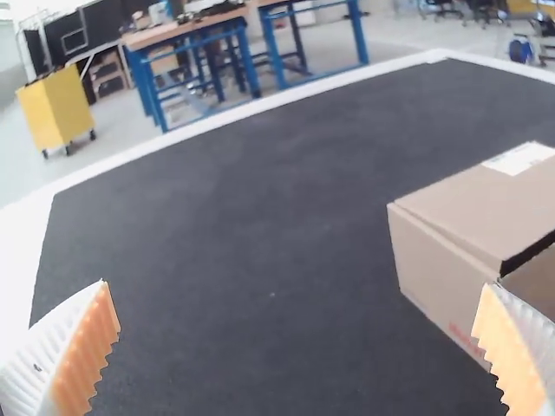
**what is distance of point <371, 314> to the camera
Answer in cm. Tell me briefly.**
The estimated depth of point <371, 314> from the camera is 39.1 cm.

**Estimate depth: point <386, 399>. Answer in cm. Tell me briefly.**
The depth of point <386, 399> is 30.8 cm.

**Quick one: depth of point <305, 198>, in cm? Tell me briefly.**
Point <305, 198> sits 60.5 cm from the camera.

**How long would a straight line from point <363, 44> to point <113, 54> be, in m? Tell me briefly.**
Point <363, 44> and point <113, 54> sit about 4.994 m from each other.

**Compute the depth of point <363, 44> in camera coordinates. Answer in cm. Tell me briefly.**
Relative to the camera, point <363, 44> sits at a depth of 377.7 cm.

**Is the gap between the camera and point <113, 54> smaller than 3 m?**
no

